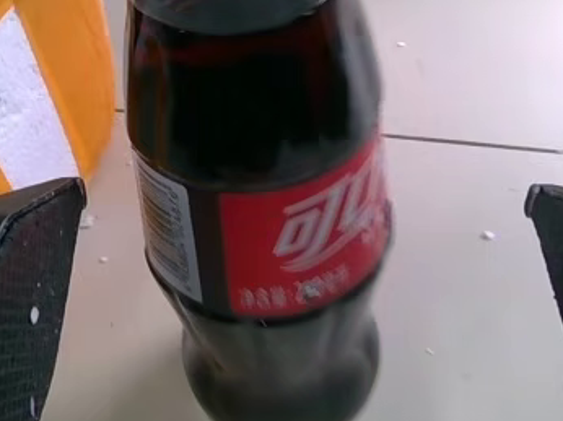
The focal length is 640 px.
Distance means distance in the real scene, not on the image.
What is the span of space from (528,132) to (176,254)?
0.170 metres

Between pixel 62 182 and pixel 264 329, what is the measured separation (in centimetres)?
5.8

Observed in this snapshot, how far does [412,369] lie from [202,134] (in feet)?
0.362

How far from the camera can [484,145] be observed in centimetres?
24.5

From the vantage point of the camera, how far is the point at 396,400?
0.182m

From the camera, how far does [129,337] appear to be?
195mm

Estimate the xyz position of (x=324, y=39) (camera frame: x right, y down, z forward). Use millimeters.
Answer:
(7, -27, 103)

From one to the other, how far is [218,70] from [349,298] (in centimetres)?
6.1

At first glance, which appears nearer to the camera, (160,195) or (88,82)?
(160,195)

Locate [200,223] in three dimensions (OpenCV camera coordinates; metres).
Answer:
(-0.014, 0.002, 0.116)

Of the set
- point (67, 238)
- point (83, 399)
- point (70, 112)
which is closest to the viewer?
point (67, 238)

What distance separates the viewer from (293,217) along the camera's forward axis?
11.5 centimetres

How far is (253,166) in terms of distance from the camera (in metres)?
0.107

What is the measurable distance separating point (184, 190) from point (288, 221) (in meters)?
0.019

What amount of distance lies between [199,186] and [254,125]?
15 millimetres

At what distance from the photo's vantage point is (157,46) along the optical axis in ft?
0.334

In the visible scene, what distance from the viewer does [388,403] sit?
0.181 metres

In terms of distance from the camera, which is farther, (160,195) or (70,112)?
(70,112)

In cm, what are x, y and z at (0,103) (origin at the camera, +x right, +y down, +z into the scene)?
(-8.6, -3.3, 18.8)

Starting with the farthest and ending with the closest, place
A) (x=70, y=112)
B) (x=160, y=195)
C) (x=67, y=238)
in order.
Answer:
(x=70, y=112) > (x=160, y=195) > (x=67, y=238)

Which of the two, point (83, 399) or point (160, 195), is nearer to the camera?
point (160, 195)

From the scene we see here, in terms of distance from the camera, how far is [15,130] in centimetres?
19.9

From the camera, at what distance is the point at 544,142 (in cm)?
24.5
